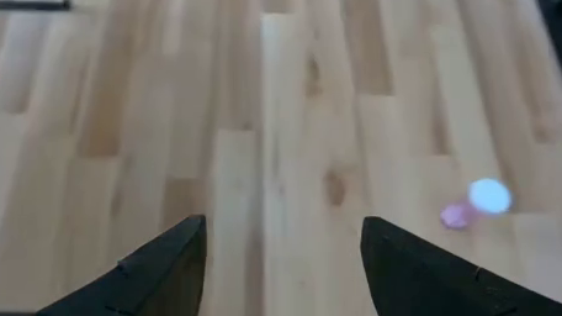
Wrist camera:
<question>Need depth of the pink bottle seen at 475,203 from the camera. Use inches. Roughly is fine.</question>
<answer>The pink bottle seen at 475,203 sits about 12 in away.</answer>
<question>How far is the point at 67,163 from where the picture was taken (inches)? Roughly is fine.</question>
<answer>It's about 14 in away.</answer>
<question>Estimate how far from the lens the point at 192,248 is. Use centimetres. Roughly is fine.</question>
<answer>The point at 192,248 sits about 8 cm away.</answer>
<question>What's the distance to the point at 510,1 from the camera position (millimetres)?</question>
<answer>Estimated at 478 mm.</answer>
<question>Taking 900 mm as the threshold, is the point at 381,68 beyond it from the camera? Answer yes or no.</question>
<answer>no</answer>
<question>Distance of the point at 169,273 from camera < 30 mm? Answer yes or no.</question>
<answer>no</answer>
